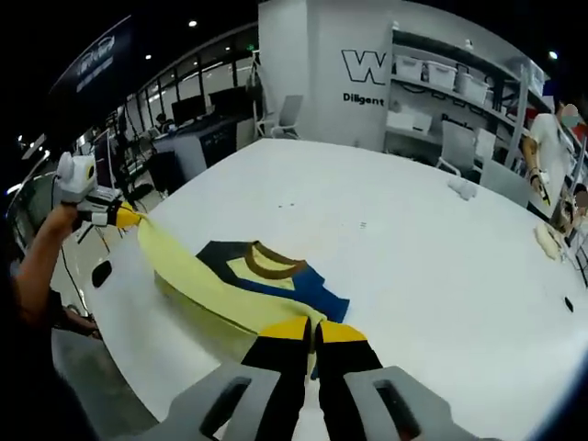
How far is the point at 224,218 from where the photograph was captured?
0.51 m

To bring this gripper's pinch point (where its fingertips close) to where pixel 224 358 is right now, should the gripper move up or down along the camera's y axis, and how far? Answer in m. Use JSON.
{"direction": "down", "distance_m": 0.151}

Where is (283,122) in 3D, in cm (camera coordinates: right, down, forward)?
(-25.3, -128.2, 205.0)

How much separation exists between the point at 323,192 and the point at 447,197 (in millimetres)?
476

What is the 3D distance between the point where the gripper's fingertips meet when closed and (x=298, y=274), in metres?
0.23

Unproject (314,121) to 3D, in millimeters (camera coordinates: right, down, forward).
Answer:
(138, -1504, 2390)

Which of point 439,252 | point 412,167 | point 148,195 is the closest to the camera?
point 439,252

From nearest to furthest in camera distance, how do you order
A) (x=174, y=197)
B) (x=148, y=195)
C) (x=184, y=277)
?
(x=184, y=277)
(x=174, y=197)
(x=148, y=195)

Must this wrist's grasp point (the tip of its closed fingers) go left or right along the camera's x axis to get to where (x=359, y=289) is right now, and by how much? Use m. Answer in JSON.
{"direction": "right", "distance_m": 0.091}

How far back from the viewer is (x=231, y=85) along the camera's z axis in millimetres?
2741

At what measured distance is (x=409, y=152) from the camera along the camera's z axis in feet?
6.78

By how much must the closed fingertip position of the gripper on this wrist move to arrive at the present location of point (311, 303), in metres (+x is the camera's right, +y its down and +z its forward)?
(0.001, 0.069, 0.184)

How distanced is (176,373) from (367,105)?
2.74 metres

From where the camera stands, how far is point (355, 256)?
1.302 feet

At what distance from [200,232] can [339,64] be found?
8.351ft

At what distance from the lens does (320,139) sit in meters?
2.53

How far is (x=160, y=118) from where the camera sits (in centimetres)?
292.6

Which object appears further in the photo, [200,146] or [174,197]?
[200,146]

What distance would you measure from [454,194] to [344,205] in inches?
19.33

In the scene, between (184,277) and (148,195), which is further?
(148,195)

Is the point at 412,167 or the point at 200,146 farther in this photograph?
the point at 200,146

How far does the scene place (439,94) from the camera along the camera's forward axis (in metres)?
1.47

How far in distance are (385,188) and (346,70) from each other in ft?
7.24

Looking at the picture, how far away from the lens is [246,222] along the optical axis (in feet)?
1.60

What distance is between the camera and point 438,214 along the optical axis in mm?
497

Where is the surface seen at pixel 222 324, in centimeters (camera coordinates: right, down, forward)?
(-14.1, 16.4, 28.5)

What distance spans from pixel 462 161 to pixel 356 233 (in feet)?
5.49
